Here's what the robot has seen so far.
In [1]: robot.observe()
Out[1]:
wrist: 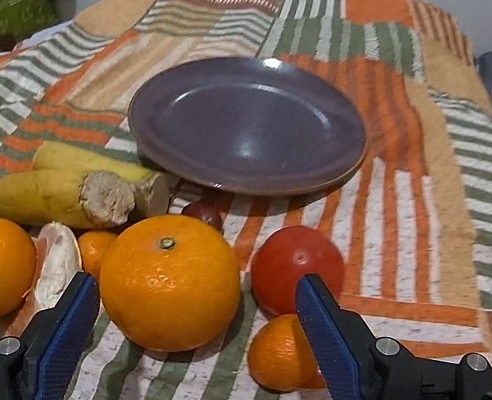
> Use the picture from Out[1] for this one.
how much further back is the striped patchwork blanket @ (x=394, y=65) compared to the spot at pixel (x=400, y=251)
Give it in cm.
15.7 cm
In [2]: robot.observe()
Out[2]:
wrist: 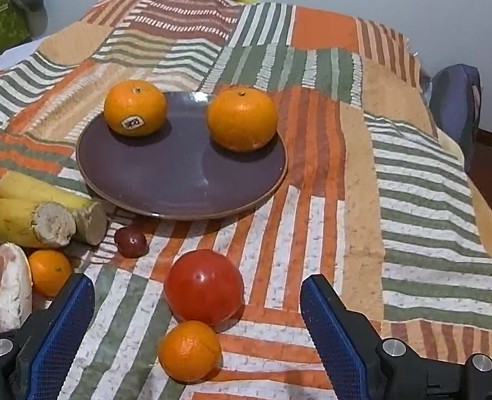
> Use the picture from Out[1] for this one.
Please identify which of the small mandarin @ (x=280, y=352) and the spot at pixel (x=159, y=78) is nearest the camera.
the small mandarin @ (x=280, y=352)
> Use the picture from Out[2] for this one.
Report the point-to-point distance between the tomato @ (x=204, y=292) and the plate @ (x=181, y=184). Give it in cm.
12.1 cm
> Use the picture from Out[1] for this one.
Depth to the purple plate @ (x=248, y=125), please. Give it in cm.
27.5 cm
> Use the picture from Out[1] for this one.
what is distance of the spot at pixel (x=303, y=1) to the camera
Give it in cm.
49.1 cm
